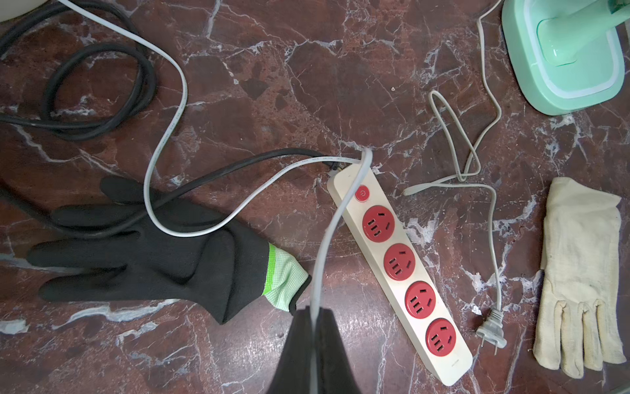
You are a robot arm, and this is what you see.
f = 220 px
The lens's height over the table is two hundred fifty-one millimetres.
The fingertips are one hundred fifty-three millimetres off the table.
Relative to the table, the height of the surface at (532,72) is twenty millimetres.
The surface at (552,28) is twenty-nine millimetres above the table.
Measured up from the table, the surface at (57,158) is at zero millimetres.
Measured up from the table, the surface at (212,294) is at sixteen millimetres.
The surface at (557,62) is twenty-four millimetres above the table.
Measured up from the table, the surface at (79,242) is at eighteen millimetres.
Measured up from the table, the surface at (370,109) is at zero millimetres.
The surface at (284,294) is eighteen millimetres above the table.
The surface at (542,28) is twenty-four millimetres above the table.
